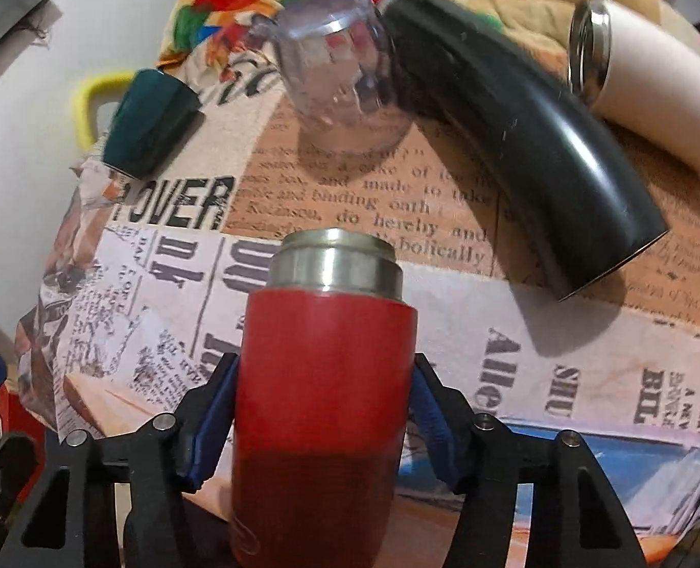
(1) Please report the distance between the lens and the red flask cup located at 325,394. [cm]
Solution: 8.3 centimetres
(2) How far apart, point to point, are the surface at 267,512 and the red flask cup located at 325,394? [cm]
Solution: 4.5 centimetres
(3) The surface at 137,436 is how far from the camera? [cm]
Solution: 6.1 centimetres
(4) am i right that the surface at 427,59 is further from camera than the surface at 196,389
Yes or no?
Solution: Yes
(5) Camera distance of the surface at 430,413? [cm]
Solution: 8.6 centimetres
